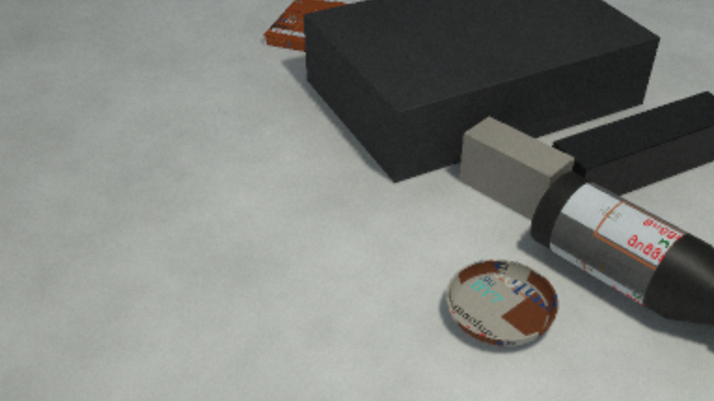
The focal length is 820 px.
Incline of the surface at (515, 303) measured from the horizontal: 0°
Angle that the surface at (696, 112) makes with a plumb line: 90°
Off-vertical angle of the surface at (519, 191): 0°
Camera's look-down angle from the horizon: 40°
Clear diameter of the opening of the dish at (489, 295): 6.1 centimetres
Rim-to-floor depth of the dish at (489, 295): 0.9 centimetres
